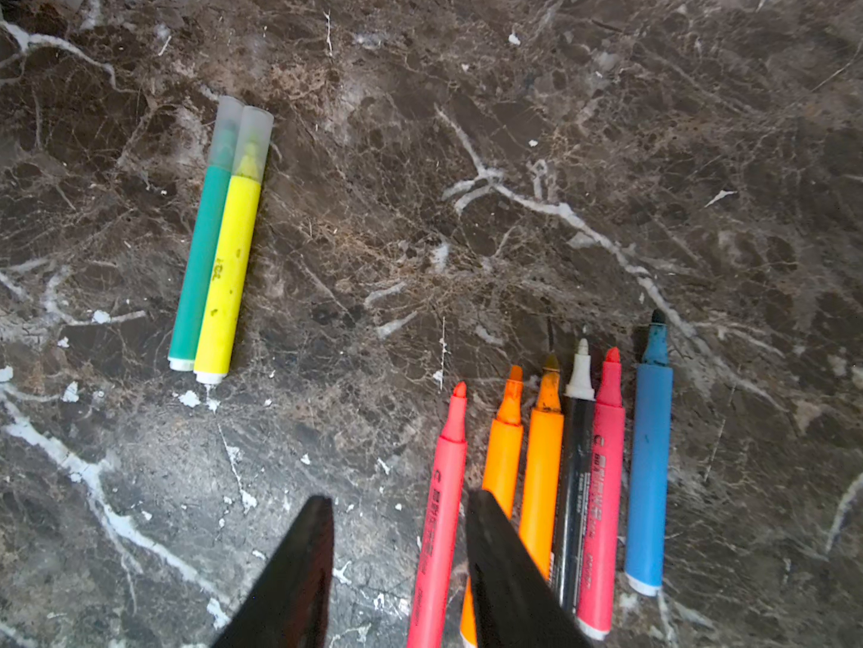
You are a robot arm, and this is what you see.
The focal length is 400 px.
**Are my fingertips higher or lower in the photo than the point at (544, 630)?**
higher

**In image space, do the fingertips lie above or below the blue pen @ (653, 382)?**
below

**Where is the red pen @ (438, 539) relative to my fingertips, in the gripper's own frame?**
right by 1.8 centimeters, down by 9.5 centimeters, forward by 5.7 centimeters

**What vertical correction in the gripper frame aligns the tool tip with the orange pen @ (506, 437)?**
down by 5.8 centimeters

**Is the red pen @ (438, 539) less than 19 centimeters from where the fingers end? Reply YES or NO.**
YES

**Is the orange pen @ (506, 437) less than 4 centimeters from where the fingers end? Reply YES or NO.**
NO

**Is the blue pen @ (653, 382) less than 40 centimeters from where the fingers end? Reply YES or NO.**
YES

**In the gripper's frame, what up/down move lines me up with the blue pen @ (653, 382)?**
down by 3.7 centimeters

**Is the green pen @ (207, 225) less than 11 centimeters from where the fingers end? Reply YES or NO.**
NO

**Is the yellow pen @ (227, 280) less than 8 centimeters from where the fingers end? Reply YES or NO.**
NO

